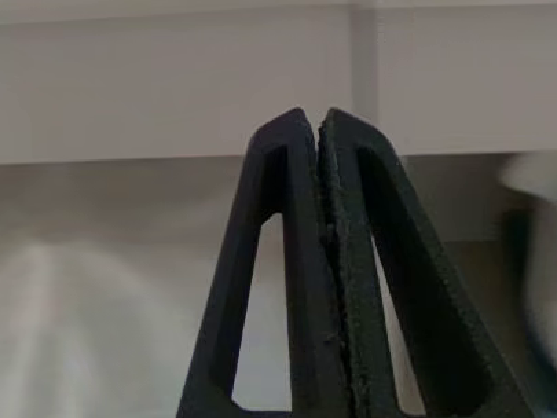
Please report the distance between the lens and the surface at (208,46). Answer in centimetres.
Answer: I'd say 42.7 centimetres.
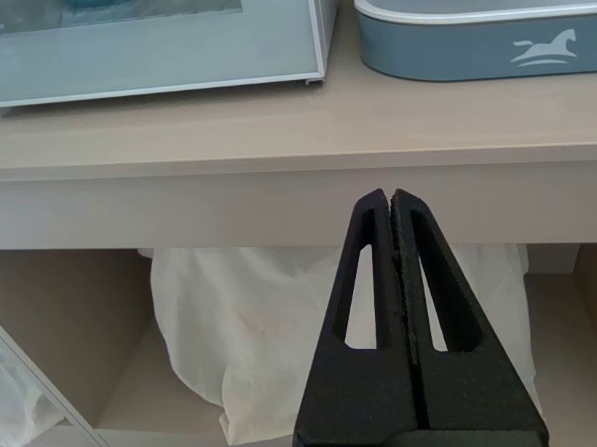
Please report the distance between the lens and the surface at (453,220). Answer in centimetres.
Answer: I'd say 39.0 centimetres.
